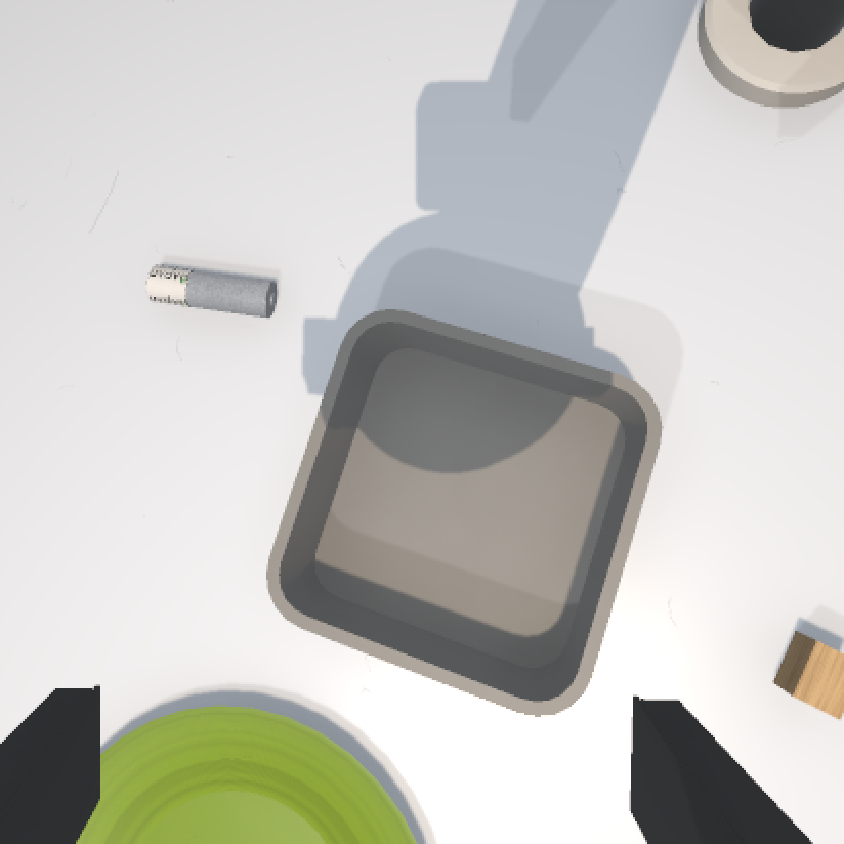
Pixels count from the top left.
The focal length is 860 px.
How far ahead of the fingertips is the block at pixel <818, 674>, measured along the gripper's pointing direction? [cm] 25.1 cm
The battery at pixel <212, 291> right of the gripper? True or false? false
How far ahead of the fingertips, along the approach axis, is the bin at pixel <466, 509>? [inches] 12.4 in
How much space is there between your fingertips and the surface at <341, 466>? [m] 0.322 m
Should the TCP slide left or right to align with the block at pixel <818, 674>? right
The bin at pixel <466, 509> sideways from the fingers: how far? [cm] 5.1 cm right
